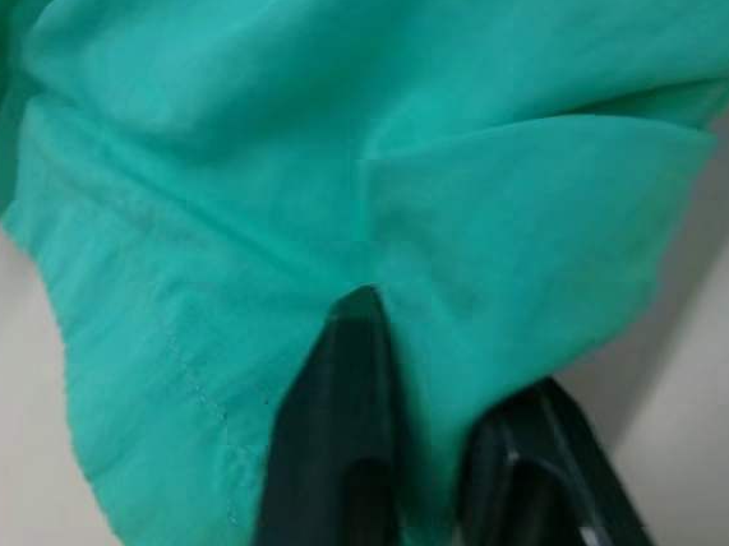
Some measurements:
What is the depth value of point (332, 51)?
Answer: 84 mm
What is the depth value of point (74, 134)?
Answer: 134 mm
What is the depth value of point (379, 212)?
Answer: 83 mm
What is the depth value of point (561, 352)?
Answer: 66 mm
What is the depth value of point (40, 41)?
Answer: 135 mm
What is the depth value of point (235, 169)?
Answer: 105 mm
